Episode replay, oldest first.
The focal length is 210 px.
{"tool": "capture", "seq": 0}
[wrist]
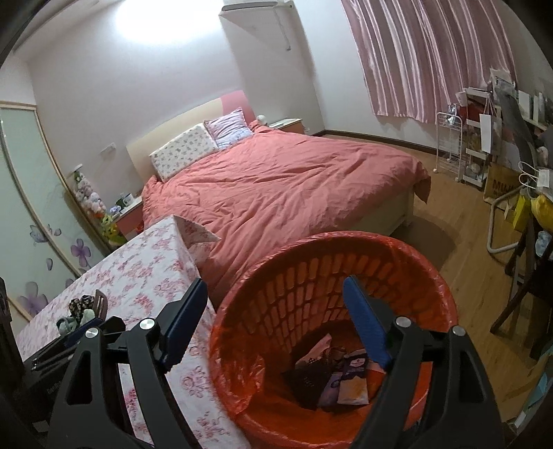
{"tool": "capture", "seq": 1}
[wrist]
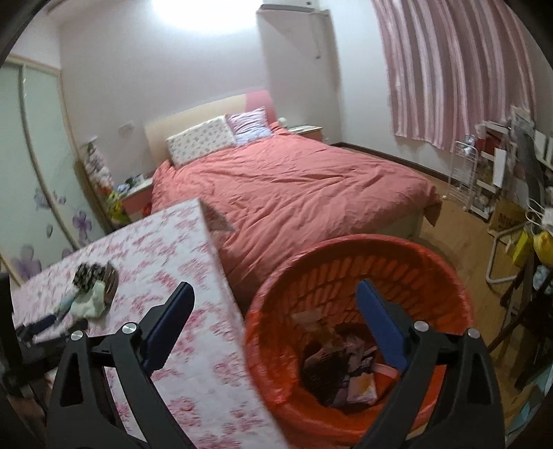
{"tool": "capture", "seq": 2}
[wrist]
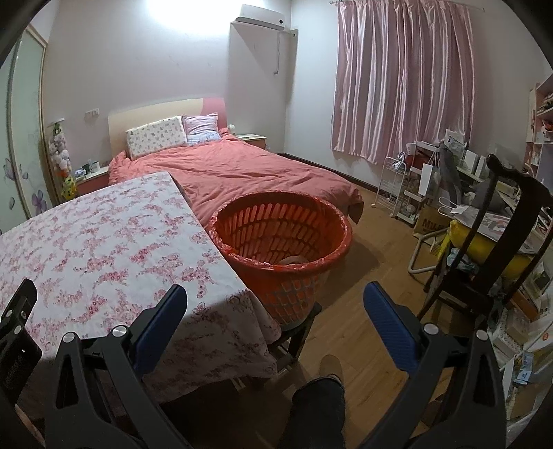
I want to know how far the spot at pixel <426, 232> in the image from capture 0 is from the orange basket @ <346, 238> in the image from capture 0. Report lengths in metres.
1.09 meters

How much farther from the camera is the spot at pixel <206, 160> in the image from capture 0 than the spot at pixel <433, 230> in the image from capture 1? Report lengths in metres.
0.69 meters

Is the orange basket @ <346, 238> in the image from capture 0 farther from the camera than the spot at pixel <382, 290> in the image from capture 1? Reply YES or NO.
NO

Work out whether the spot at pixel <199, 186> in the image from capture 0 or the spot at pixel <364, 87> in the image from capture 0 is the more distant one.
the spot at pixel <364, 87> in the image from capture 0

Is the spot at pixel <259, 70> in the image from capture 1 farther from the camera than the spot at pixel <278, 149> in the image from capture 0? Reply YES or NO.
YES

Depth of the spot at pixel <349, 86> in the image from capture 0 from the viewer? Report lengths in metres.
2.12 meters

